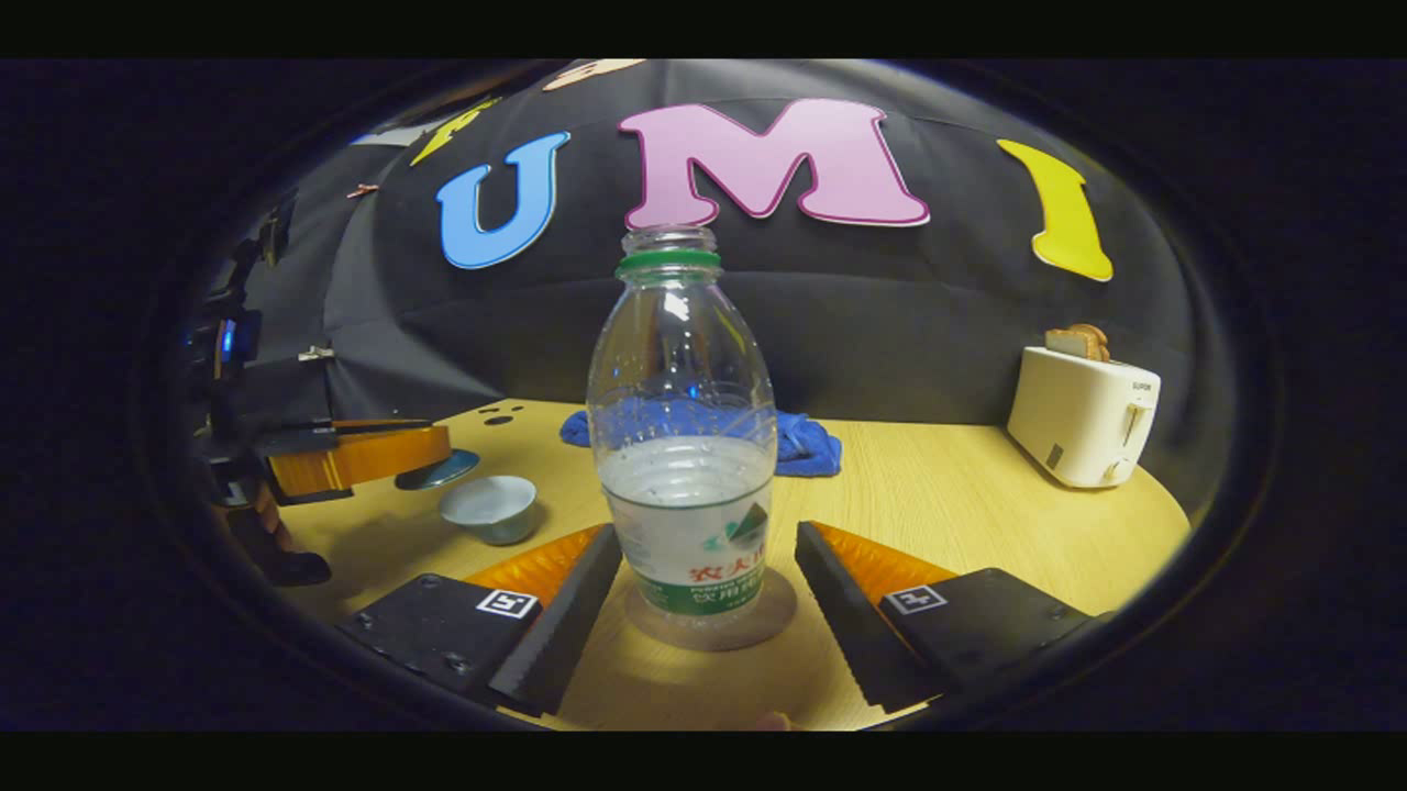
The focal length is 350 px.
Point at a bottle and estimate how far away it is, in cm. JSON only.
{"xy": [682, 410], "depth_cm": 11.8}
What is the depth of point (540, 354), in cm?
54.6
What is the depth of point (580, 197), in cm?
42.0
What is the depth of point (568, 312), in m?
0.51
